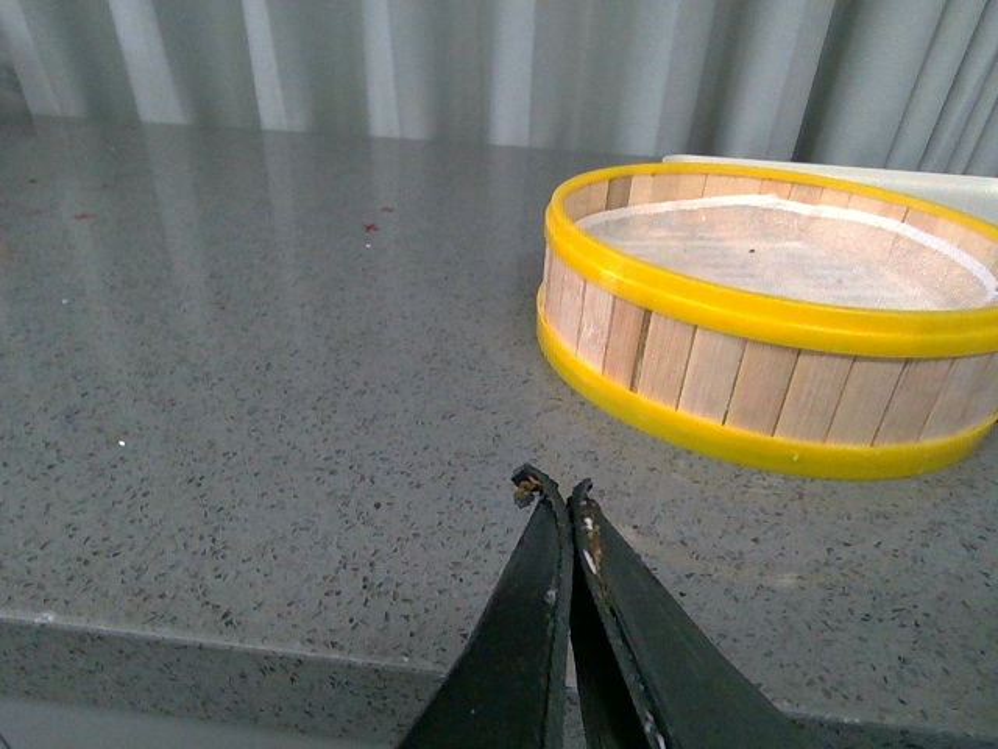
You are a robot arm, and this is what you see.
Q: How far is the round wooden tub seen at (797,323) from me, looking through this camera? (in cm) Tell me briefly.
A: Roughly 20.5 centimetres from the viewpoint.
